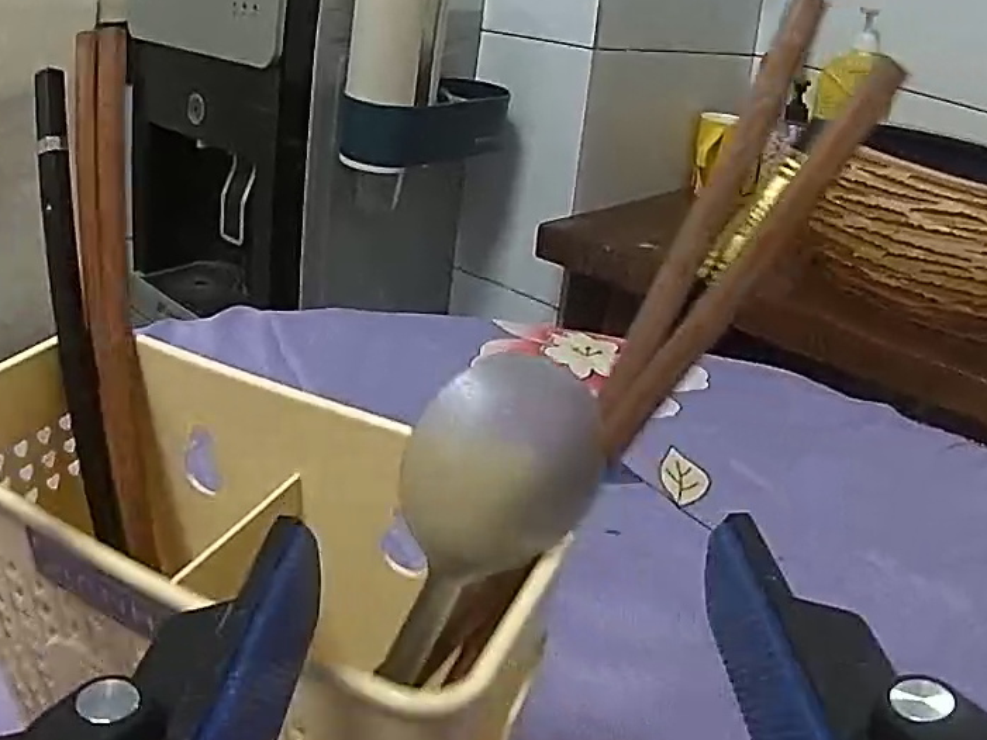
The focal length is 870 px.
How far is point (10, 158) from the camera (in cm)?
89.3
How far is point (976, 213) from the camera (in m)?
0.639
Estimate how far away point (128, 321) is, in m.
0.211
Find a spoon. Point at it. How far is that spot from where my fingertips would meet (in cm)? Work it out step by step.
Where the fingertips would meet: pixel (514, 546), depth ≈ 12.9 cm
Spoon: pixel (504, 456), depth ≈ 14.1 cm
Ahead = object depth - fingertip depth = 14.1 - 12.9 = 1.2 cm
Right of the fingertips ≈ -0.1 cm
Down from the fingertips ≈ -1.2 cm
Total distance = sqrt(ahead^2 + right^2 + down^2) = sqrt(1.2^2 + (-0.1)^2 + (-1.2)^2) = 1.7 cm
